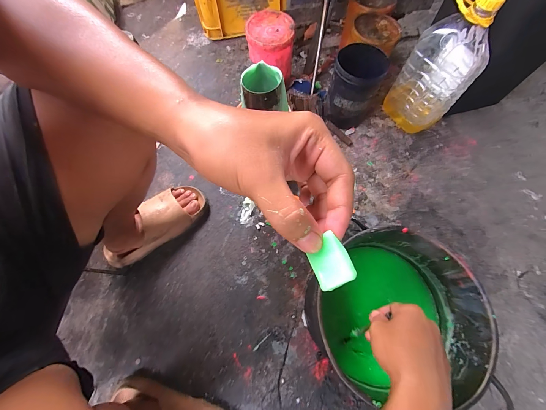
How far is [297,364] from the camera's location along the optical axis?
524 millimetres

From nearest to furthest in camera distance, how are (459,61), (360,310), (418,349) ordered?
(418,349)
(360,310)
(459,61)

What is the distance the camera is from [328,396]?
0.50 metres

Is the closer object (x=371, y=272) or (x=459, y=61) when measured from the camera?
(x=371, y=272)

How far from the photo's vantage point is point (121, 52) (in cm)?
18.7

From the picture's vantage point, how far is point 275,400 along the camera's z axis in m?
0.49

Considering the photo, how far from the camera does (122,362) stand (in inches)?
22.24

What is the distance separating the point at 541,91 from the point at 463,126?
0.33m

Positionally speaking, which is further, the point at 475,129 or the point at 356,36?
the point at 475,129

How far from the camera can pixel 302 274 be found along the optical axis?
0.59m

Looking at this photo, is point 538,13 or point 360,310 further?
point 538,13

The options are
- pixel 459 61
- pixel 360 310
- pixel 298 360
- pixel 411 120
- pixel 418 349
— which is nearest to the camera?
pixel 418 349

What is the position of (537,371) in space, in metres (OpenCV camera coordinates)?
(0.550, 0.344, 0.512)

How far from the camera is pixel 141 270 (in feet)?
2.10

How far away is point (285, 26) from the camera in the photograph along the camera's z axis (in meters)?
0.65

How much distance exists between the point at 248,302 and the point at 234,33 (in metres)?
0.89

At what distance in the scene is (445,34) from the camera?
21.61 inches

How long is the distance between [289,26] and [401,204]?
561mm

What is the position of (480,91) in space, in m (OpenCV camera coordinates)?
(0.616, -0.337, 0.729)

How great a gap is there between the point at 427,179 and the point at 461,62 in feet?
0.93

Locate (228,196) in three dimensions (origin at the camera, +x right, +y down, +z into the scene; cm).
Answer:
(-12.1, -2.3, 66.8)

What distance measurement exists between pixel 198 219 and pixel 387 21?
733 millimetres

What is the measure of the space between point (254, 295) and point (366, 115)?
62.2 centimetres
